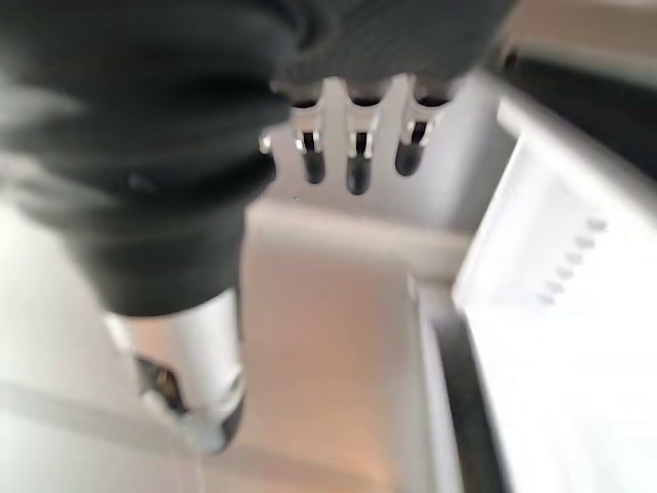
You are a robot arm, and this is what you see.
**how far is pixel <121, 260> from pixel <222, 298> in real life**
28 millimetres.

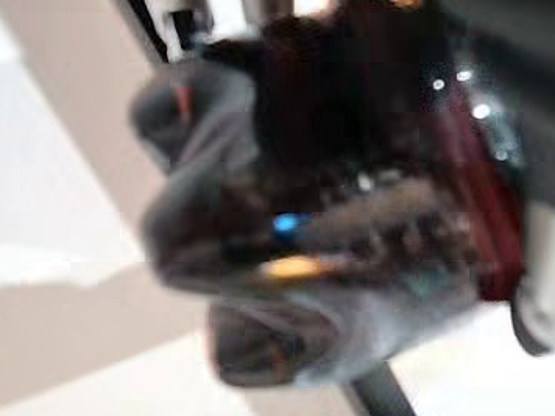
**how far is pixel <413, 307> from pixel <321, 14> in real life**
68 millimetres.

